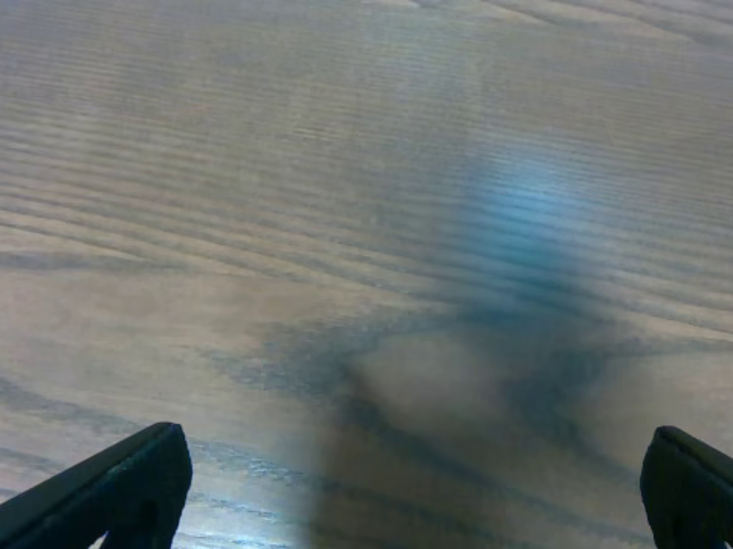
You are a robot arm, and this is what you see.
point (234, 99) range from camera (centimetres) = 25.9
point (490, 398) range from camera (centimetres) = 19.1
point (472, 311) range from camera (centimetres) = 20.6
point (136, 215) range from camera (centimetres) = 23.3
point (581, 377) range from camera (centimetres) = 19.2
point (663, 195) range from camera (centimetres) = 22.4
